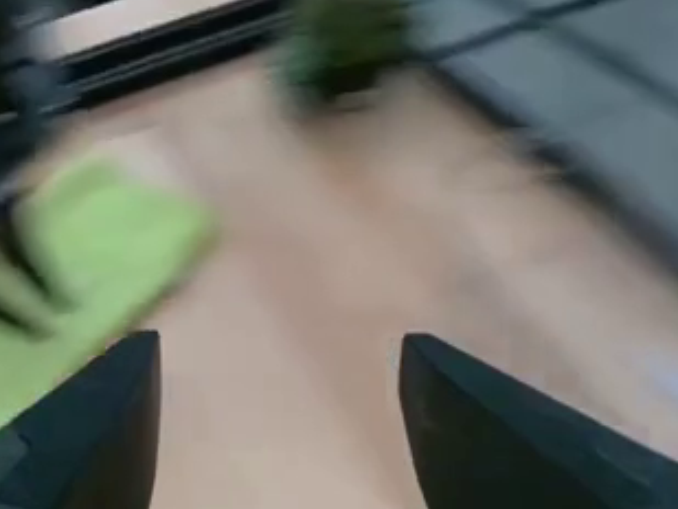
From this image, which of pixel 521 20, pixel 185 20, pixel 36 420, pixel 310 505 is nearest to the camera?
pixel 36 420

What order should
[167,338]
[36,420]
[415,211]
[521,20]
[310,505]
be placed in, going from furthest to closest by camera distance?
[521,20] > [415,211] > [167,338] > [310,505] > [36,420]

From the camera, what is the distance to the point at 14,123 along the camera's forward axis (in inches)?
15.35

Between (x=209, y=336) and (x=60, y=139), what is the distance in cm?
27.3

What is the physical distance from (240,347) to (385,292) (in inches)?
4.15

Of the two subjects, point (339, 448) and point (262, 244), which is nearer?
point (339, 448)

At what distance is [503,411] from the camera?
0.081 meters

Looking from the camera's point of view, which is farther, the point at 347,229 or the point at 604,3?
the point at 604,3

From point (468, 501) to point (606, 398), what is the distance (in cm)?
38.0

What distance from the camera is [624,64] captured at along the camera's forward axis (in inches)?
79.98

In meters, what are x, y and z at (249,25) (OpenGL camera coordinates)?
(-0.094, 0.235, -0.720)

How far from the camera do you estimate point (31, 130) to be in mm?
400

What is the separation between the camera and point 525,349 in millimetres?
460

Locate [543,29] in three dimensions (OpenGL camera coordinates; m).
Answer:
(0.582, 0.657, -2.172)

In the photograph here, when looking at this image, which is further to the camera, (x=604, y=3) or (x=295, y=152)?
(x=604, y=3)

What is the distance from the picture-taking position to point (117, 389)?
0.079 meters

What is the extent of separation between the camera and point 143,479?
88 mm

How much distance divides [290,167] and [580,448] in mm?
520

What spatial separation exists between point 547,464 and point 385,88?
1.947 ft

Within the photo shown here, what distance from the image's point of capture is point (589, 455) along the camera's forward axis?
72mm

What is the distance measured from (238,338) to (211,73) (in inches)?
12.58

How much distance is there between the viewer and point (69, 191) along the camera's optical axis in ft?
1.843

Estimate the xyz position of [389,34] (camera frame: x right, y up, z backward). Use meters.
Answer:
(0.037, 0.175, -0.573)
